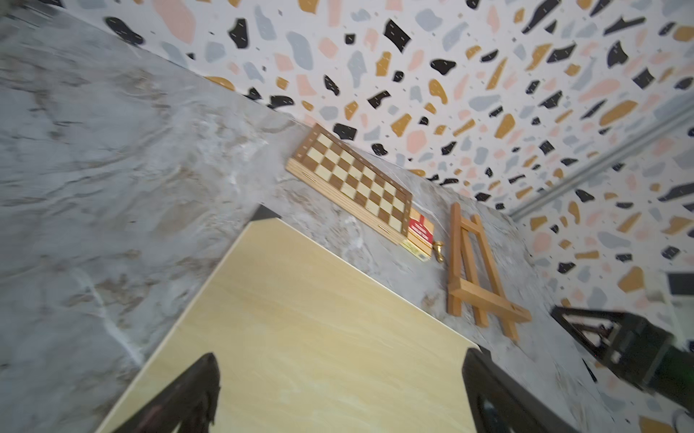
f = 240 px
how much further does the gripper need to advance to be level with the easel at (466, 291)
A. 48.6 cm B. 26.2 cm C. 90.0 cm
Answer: B
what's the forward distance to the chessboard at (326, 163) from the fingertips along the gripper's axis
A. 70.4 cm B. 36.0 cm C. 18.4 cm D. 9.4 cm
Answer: B
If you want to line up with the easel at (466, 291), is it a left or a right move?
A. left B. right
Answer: B
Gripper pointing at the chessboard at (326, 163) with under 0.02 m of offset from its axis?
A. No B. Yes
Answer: A
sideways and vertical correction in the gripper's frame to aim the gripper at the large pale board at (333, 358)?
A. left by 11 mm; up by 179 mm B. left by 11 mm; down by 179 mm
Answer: B
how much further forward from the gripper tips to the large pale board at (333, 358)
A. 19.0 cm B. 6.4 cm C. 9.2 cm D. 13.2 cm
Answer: D
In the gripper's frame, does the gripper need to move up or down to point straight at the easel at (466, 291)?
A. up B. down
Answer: B
